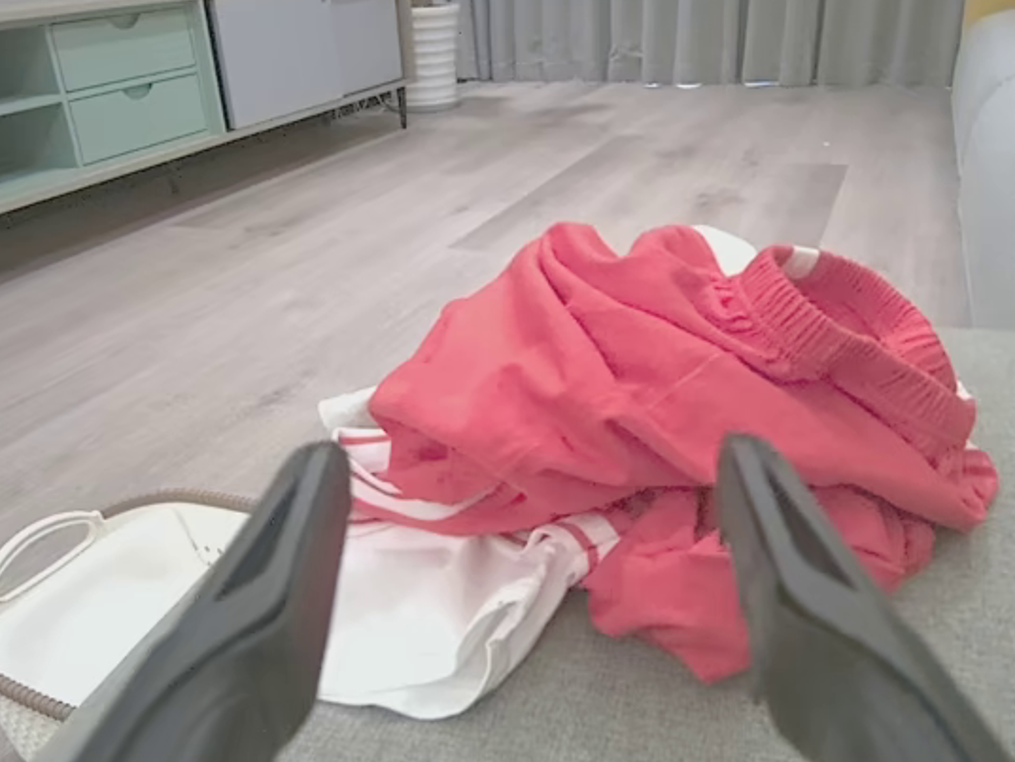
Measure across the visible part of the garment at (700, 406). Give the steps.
Real size ≈ 13.7 cm
Opposite edges: (599, 626), (775, 247)
Size in the image = √((775 − 599)² + (626 − 247)²) = 418 px
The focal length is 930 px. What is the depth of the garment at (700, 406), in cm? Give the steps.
Distance = focal length × real size ÷ size in the image = 930 × 13.7 ÷ 418 = 30.5 cm
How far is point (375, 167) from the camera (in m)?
2.666
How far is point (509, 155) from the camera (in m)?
2.739
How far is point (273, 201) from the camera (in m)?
2.381
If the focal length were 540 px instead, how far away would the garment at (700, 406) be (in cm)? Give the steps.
Distance = focal length × real size ÷ size in the image = 540 × 13.7 ÷ 418 = 17.7 cm
